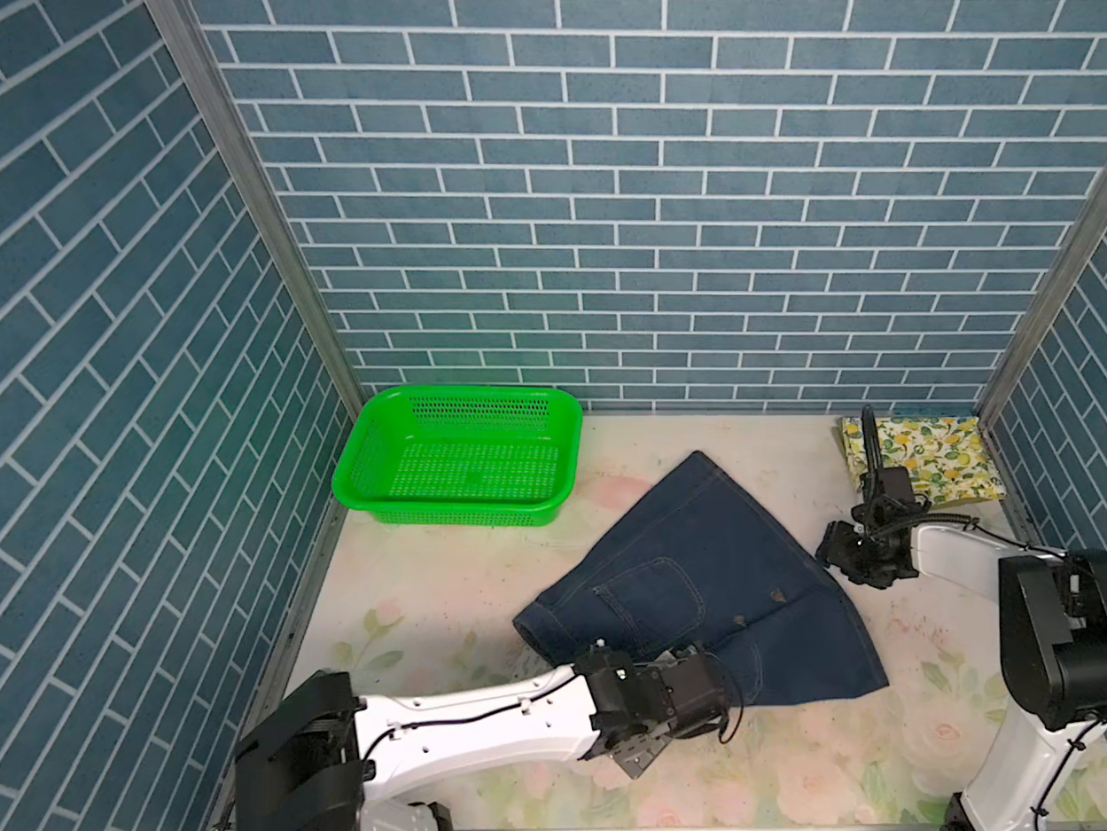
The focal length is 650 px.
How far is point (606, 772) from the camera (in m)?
0.83
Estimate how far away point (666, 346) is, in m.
1.16
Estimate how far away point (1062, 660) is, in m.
0.51
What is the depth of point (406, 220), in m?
0.97
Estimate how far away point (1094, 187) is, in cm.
94.0
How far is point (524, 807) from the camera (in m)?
0.81
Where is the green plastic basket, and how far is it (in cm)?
(410, 456), 118.1 cm
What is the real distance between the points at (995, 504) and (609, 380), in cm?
71.4
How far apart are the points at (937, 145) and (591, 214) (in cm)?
49.2
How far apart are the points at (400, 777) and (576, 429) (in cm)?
72.0
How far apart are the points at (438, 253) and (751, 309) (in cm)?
51.3
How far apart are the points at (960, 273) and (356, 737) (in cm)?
105.0
